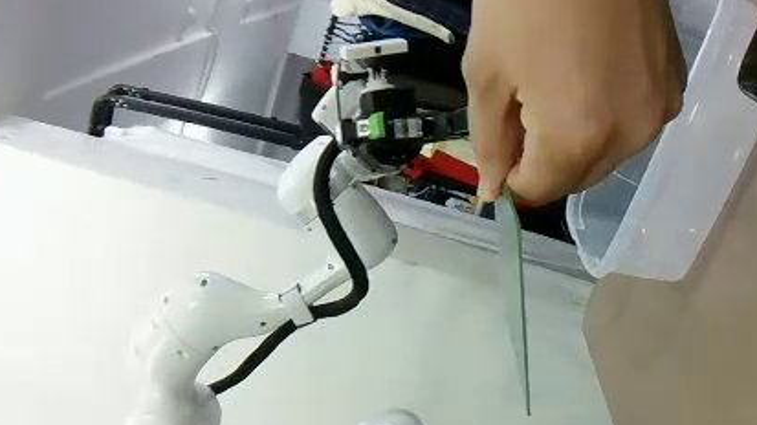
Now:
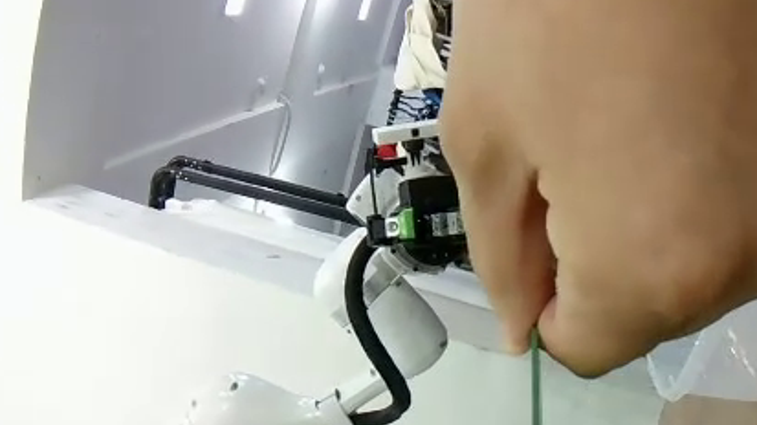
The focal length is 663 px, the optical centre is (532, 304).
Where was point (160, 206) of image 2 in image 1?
[99, 133]
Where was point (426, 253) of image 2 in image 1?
[386, 154]
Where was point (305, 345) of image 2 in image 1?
[243, 264]
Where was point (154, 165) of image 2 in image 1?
[94, 94]
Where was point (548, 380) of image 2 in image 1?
[475, 294]
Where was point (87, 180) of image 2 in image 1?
[27, 111]
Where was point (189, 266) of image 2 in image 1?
[131, 190]
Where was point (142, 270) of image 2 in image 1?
[84, 196]
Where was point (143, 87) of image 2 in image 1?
[81, 18]
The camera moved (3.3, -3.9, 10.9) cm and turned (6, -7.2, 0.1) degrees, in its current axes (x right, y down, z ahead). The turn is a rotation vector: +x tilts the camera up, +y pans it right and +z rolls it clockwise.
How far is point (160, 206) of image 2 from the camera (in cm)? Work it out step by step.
Same point in image 1: (99, 133)
Lens distortion: too large to triangulate
Depth ≈ 196.9 cm
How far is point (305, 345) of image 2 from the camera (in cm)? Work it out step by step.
Same point in image 1: (243, 264)
Lens distortion: too large to triangulate
Depth ≈ 181.8 cm
